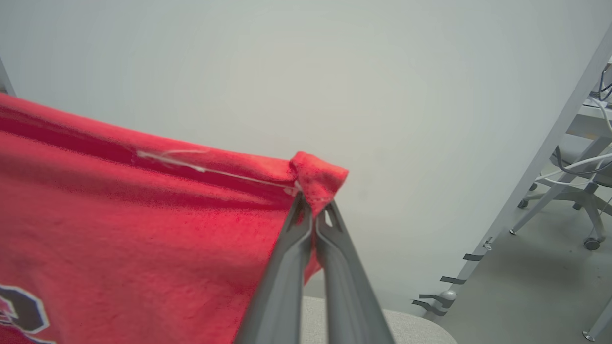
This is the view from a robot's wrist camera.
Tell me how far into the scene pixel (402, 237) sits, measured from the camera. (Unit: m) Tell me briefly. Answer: From the lens, pixel (402, 237) is about 0.604 meters away.
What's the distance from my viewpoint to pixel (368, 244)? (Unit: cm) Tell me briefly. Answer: The depth of pixel (368, 244) is 62.8 centimeters.
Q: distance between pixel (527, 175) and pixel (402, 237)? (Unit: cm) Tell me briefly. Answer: distance from pixel (527, 175) to pixel (402, 237) is roughly 29.0 centimeters
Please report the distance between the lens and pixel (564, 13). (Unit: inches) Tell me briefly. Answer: Measured from the camera, pixel (564, 13) is 13.8 inches away.
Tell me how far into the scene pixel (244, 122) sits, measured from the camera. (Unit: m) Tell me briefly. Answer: Measured from the camera, pixel (244, 122) is 0.508 meters away.
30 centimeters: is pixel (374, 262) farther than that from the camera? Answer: yes
